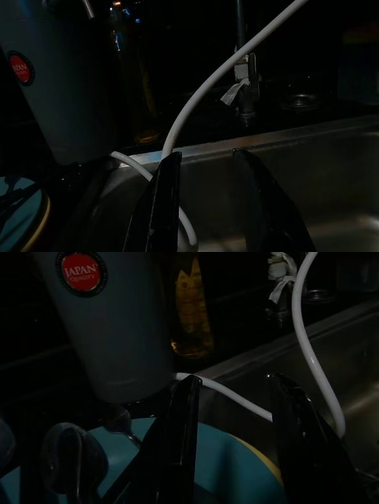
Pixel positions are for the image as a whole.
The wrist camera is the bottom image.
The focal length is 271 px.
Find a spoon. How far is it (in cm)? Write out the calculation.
Pixel: (65, 461)
Edges: (64, 494), (83, 429)
Apparent size = sqrt((83 - 64)^2 + (494 - 429)^2) = 68 px
Actual size ≈ 5.4 cm
Distance from the camera = focal length * actual size / apparent size = 271 * 5.4 / 68 = 21.5 cm
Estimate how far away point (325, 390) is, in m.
0.28
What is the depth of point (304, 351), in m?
0.30
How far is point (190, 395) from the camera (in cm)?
9.1
